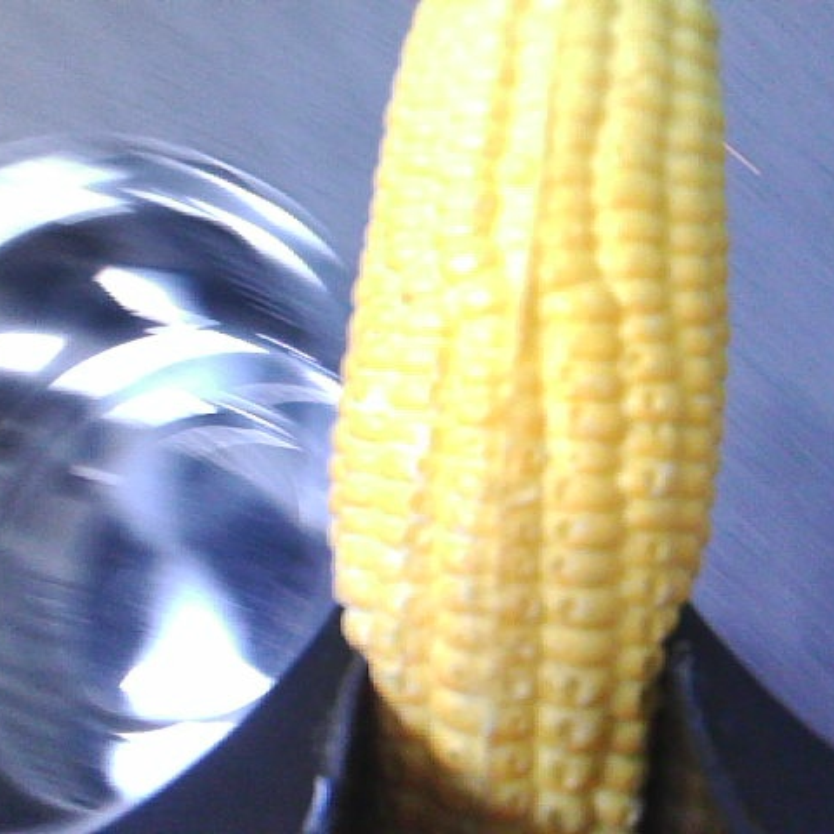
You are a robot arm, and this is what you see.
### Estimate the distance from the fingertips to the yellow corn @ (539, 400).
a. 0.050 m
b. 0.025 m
a

